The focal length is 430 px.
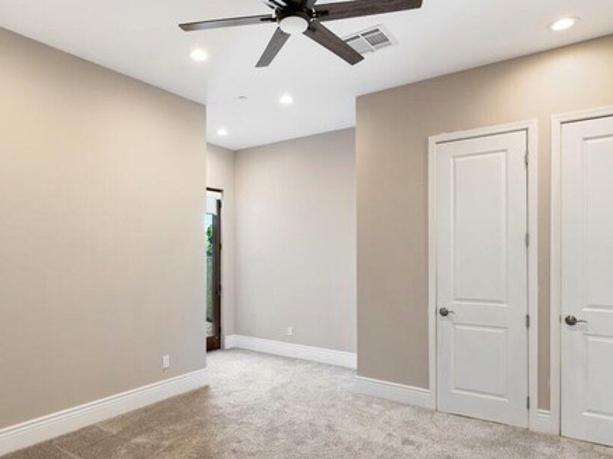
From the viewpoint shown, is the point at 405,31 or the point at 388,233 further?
the point at 388,233

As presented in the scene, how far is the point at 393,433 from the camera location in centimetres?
344

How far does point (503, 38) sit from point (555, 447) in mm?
2999

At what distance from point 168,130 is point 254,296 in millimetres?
2960

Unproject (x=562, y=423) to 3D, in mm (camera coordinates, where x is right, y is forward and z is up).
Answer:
(1929, 3465, -1481)

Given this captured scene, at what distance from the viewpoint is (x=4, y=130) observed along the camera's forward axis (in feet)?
9.67

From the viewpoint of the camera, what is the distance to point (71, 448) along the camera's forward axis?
9.73 ft

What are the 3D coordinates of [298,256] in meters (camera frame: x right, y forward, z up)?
(-0.13, 5.99, -0.37)

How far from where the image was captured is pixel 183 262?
4.36 meters

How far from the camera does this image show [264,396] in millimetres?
4211

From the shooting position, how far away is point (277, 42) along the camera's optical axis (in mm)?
2488

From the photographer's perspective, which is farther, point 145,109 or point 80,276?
point 145,109

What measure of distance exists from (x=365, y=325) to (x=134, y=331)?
221cm

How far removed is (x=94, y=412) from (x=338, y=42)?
335 centimetres

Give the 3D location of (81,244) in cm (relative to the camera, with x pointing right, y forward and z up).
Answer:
(-185, 341, -13)

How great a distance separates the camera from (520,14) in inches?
120

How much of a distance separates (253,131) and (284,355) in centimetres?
306

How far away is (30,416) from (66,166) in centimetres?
191

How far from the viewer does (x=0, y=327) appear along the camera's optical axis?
2.87m

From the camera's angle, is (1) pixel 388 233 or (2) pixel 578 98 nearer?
(2) pixel 578 98

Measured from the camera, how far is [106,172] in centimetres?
364
